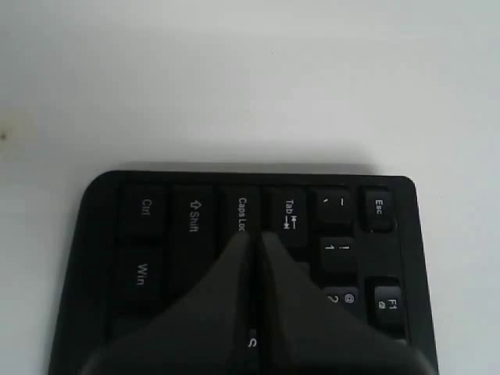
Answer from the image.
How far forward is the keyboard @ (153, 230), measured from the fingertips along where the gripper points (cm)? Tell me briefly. The remaining forward travel before the fingers are even with the keyboard @ (153, 230) is 3.0 centimeters.
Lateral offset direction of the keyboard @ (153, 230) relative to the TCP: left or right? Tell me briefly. To line up with the keyboard @ (153, 230), the gripper must shift left.
